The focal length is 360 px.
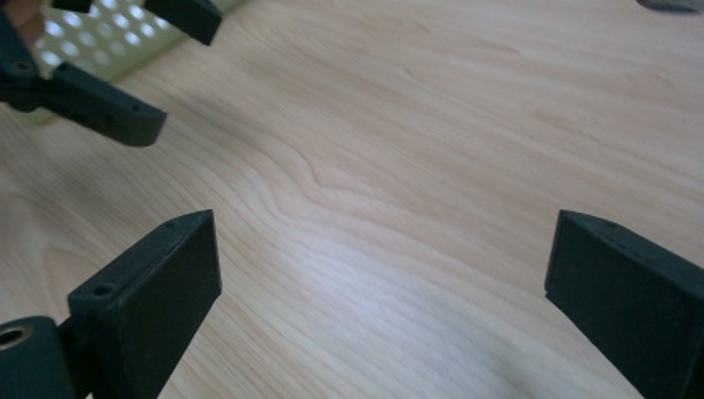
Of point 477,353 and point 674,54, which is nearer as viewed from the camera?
point 477,353

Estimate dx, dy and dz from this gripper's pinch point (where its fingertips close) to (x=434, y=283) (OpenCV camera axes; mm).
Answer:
(26, 29, 40)

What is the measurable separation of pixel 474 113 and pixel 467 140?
23mm

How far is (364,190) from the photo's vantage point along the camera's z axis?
0.622 feet

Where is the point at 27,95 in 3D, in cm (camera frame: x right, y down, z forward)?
(-12.1, -3.9, 13.4)

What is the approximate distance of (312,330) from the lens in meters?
0.149

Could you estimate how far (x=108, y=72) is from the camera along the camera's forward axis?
303 millimetres

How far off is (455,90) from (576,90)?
0.068m

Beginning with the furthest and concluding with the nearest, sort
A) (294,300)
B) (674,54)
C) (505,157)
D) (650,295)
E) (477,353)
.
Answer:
1. (674,54)
2. (505,157)
3. (294,300)
4. (477,353)
5. (650,295)

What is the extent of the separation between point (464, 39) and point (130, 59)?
278 mm

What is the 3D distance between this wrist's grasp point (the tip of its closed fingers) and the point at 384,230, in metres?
0.061

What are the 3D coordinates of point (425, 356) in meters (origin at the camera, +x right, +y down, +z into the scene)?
(0.028, 0.059, 0.135)

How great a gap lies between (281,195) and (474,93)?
132mm

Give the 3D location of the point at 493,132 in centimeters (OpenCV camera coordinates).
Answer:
(7.9, -3.7, 19.9)

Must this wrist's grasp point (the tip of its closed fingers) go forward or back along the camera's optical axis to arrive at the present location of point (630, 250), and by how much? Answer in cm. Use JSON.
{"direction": "back", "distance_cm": 3.9}

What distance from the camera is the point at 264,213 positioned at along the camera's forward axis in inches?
7.55

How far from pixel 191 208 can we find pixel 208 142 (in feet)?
0.181

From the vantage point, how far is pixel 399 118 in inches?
8.64

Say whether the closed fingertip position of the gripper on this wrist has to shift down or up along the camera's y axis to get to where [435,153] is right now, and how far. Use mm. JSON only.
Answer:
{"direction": "up", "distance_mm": 31}

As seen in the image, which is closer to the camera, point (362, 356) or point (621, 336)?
point (621, 336)

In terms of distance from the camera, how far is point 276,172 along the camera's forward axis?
0.688ft

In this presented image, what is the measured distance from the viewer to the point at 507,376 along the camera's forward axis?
127 mm

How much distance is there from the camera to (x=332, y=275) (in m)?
0.162

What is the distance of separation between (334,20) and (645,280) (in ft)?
0.999

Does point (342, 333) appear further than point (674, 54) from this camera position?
No

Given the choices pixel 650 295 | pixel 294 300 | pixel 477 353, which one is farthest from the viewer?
pixel 294 300

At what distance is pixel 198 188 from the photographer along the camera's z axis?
0.213 metres
